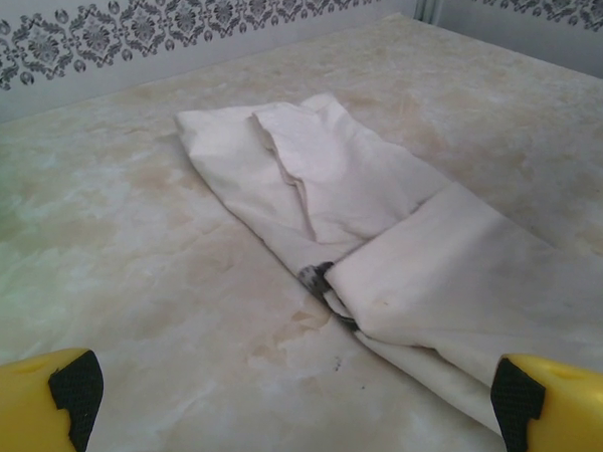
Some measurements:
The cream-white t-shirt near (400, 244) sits 291 millimetres from the camera.
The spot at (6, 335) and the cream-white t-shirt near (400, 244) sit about 277 millimetres from each other.
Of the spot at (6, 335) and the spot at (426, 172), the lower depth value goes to the spot at (6, 335).
